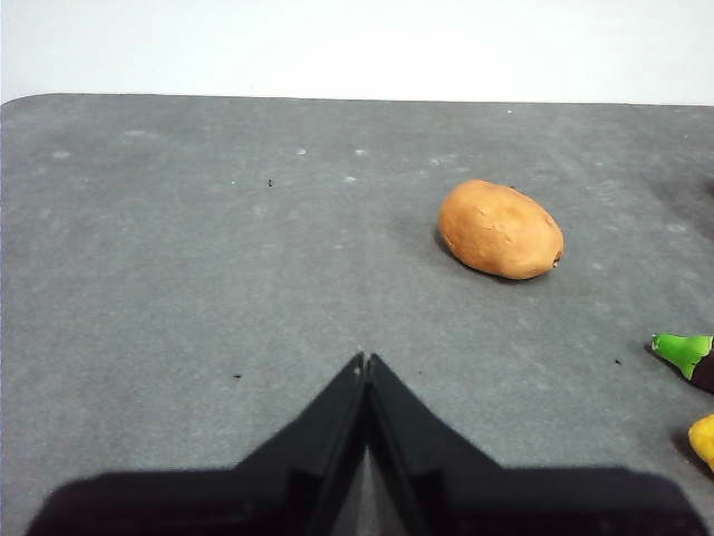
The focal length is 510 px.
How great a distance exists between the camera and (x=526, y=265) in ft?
1.111

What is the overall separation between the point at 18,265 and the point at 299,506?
369 mm

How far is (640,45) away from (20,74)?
0.832 metres

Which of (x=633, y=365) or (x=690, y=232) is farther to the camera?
(x=690, y=232)

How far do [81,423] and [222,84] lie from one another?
55.0 centimetres

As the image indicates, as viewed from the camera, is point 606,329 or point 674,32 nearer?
point 606,329

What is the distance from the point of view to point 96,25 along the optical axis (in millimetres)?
631

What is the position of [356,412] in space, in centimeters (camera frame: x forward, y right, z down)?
(10.7, -0.2, 3.0)

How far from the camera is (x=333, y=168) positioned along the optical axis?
1.681 ft

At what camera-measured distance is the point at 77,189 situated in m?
0.445

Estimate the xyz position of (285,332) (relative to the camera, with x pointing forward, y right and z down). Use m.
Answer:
(0.305, -0.048, 0.038)

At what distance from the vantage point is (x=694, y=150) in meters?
0.601

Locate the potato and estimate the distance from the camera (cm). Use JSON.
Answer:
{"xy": [501, 229], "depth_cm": 33.7}

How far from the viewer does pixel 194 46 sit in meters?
0.656

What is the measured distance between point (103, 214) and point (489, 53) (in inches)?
21.14

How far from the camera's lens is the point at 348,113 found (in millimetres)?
658

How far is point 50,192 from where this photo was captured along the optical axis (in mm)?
439

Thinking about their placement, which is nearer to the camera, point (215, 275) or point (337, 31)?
point (215, 275)
